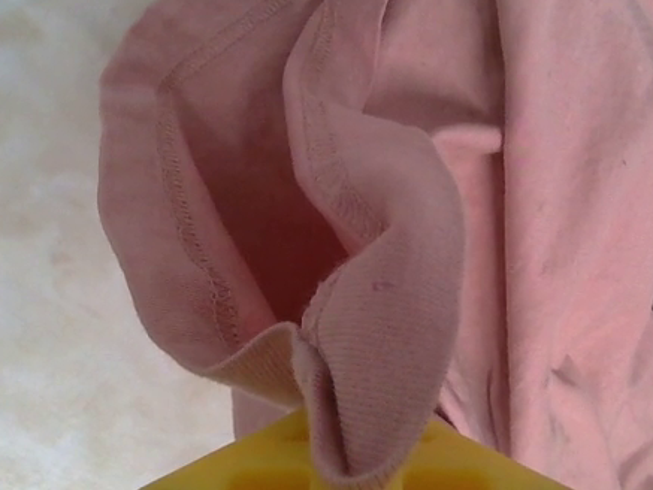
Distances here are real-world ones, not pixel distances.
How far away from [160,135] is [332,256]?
6.8cm

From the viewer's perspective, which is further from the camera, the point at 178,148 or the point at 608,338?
the point at 608,338

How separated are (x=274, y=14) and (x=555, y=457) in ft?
0.677

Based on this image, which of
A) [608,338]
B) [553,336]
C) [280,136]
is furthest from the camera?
[608,338]

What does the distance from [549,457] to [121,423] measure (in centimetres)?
16.4

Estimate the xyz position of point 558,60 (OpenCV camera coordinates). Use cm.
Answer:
(8.5, -6.7, 20.8)

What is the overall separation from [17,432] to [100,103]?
0.337ft

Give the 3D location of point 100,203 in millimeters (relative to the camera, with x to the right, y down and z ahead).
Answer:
(-67, -12, 177)

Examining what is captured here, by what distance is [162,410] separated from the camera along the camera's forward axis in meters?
0.201

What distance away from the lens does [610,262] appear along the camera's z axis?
0.231 meters

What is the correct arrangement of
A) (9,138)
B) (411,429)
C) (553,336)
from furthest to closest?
(553,336), (9,138), (411,429)

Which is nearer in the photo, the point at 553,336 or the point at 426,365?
the point at 426,365

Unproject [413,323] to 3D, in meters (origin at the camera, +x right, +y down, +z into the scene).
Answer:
(0.012, 0.011, 0.080)

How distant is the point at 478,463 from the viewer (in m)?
0.072

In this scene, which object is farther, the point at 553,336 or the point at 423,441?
the point at 553,336

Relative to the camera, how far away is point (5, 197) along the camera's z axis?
175mm

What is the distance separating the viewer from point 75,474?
0.190 m

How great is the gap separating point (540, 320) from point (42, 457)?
17.2cm

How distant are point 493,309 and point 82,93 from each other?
16.2cm

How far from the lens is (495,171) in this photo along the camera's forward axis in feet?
0.707

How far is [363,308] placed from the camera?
8.2 cm

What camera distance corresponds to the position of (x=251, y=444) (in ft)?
0.257

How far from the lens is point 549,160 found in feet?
0.683
